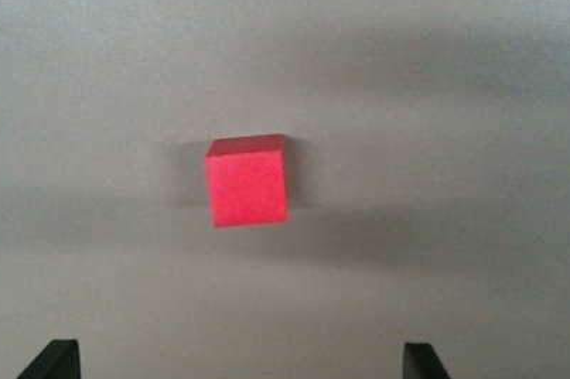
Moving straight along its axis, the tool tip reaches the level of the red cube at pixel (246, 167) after 78 mm.
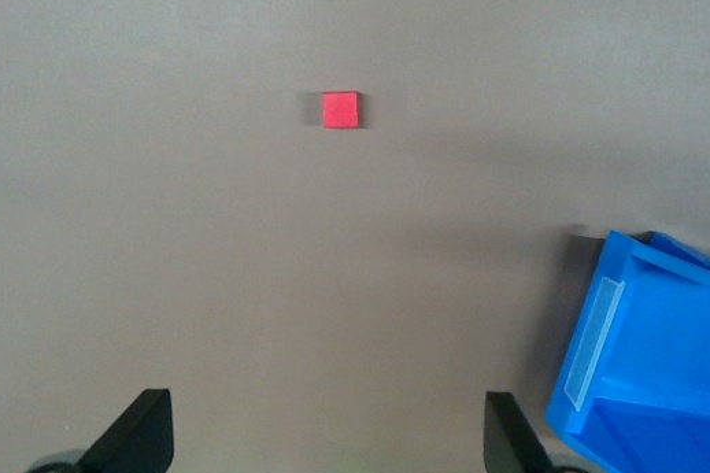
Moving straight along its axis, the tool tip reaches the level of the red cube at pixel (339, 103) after 388 mm.
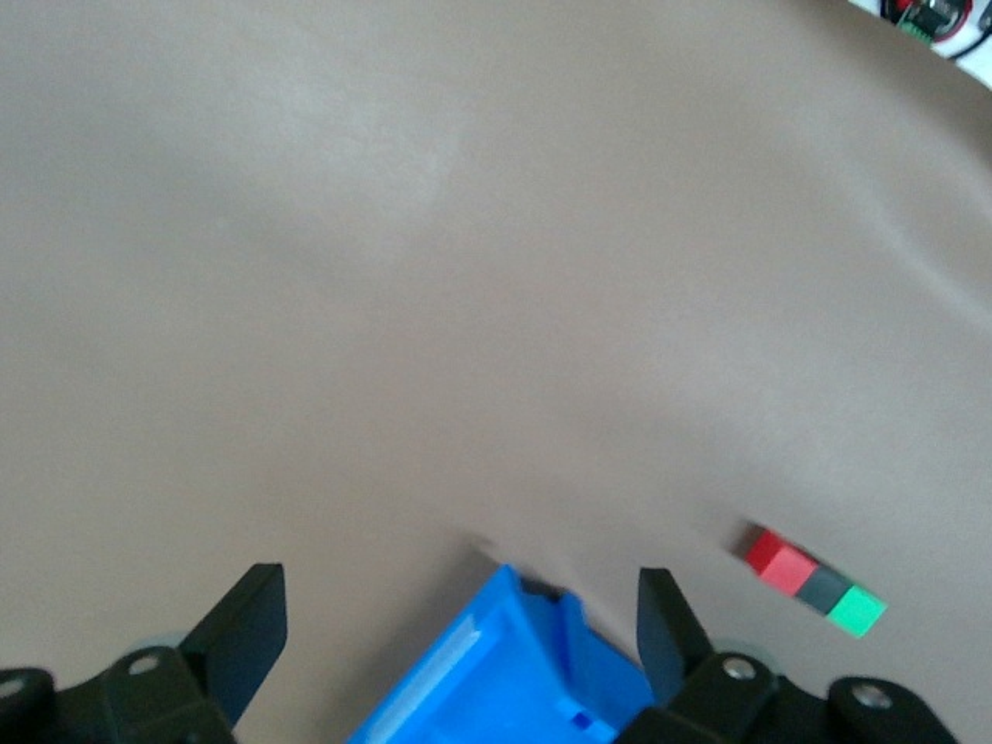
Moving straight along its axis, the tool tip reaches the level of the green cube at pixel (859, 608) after 292 mm.
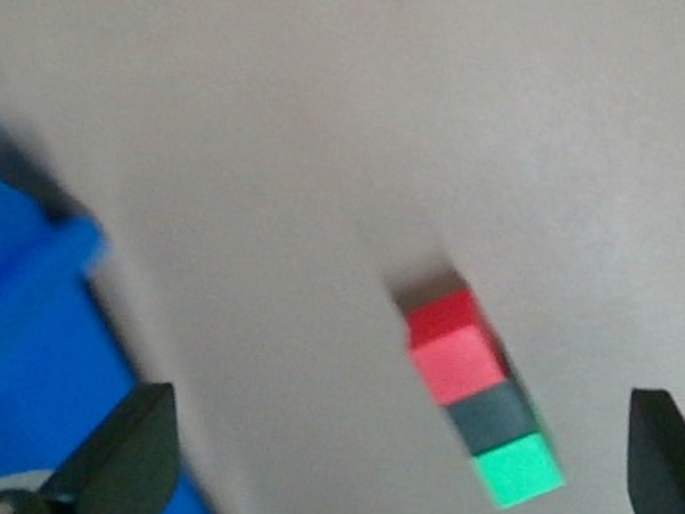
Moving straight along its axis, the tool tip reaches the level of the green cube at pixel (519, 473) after 185 mm.
